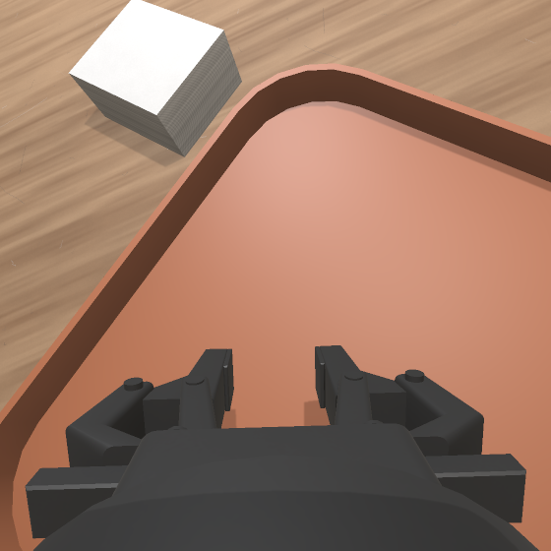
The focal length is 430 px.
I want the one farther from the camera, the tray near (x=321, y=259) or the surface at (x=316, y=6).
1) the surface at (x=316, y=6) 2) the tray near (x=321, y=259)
1) the surface at (x=316, y=6)
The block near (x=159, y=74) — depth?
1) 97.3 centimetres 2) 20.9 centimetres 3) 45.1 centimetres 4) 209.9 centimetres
2) 20.9 centimetres
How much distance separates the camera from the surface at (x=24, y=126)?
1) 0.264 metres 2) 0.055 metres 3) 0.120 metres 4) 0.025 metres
1) 0.264 metres
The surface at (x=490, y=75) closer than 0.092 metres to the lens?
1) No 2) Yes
1) No
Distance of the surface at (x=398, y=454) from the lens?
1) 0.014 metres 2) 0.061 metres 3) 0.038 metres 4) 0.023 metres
2) 0.061 metres
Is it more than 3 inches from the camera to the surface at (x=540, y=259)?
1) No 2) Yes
2) Yes
